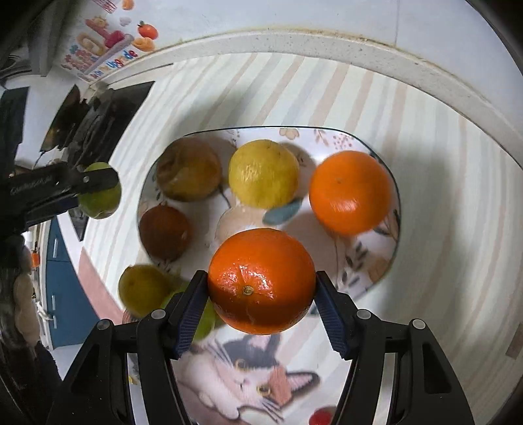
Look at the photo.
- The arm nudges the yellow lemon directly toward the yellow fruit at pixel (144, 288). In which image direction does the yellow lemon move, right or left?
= left
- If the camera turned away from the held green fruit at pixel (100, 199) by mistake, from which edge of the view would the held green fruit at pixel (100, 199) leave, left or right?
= left
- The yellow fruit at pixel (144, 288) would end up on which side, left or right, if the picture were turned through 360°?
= left
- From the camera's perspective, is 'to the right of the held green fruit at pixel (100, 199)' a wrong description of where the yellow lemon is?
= no
